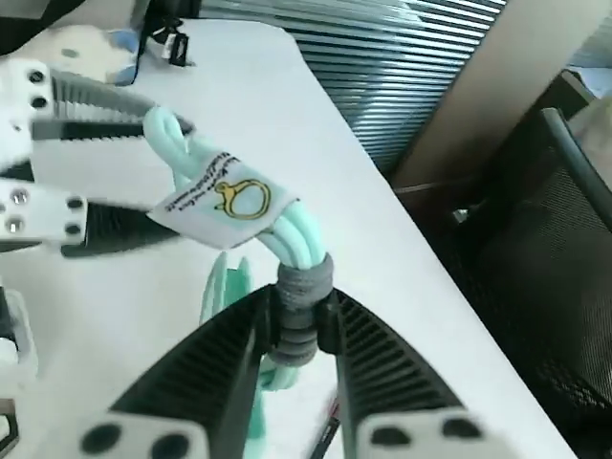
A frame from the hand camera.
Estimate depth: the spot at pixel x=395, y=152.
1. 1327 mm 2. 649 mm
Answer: 1
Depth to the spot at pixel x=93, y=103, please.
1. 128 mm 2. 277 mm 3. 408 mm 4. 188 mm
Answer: 4
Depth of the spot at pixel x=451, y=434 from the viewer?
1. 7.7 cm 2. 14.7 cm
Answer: 1
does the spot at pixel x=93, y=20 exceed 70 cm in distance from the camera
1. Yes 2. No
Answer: 2
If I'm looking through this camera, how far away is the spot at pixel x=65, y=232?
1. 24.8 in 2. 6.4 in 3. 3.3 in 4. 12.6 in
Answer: 2
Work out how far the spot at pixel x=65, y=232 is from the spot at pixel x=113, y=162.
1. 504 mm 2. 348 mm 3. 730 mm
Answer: 2
